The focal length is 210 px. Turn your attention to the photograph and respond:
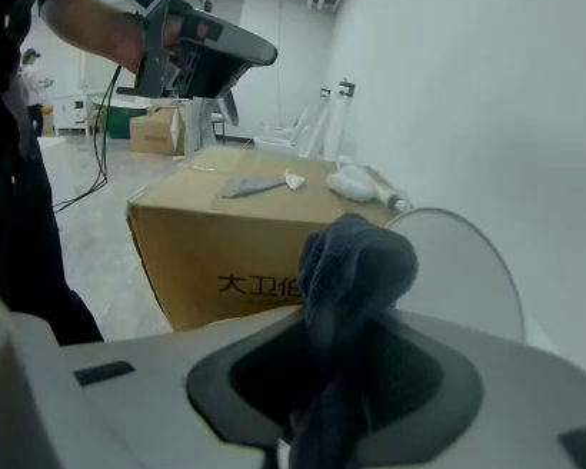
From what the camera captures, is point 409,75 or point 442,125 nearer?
point 442,125

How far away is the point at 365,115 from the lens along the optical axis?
1120 millimetres

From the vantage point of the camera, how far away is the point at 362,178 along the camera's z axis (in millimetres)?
662

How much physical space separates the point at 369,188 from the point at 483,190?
34.3cm

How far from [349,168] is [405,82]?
18.40 inches

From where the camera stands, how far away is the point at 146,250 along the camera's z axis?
0.597 m

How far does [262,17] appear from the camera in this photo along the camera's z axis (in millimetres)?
2484

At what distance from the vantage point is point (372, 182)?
659mm

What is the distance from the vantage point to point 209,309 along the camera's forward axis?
741 millimetres

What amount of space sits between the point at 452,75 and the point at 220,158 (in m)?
0.866

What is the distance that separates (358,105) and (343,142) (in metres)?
0.351

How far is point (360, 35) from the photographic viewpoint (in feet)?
4.051

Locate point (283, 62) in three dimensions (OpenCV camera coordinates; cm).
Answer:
(-26.6, -276.8, 288.4)

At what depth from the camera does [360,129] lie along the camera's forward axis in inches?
46.65

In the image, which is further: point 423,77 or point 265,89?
point 265,89

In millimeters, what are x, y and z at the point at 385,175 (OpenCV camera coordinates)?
(403, -259, 864)

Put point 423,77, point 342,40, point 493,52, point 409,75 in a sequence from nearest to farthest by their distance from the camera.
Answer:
point 493,52 → point 423,77 → point 409,75 → point 342,40
